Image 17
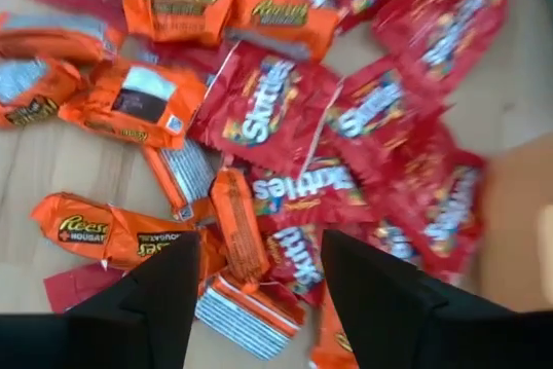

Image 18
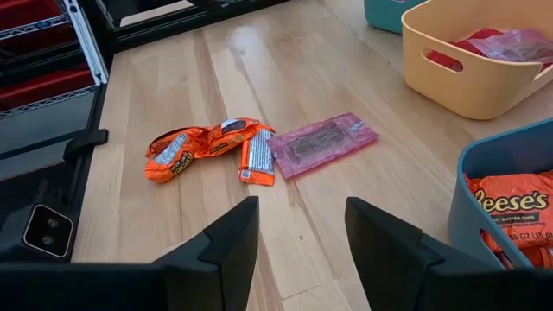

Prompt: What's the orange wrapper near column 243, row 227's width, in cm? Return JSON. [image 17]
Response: {"answer_cm": 1.9}

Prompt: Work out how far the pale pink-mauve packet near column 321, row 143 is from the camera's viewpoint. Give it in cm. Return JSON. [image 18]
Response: {"answer_cm": 31.2}

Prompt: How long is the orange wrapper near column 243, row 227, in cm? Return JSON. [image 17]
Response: {"answer_cm": 6.6}

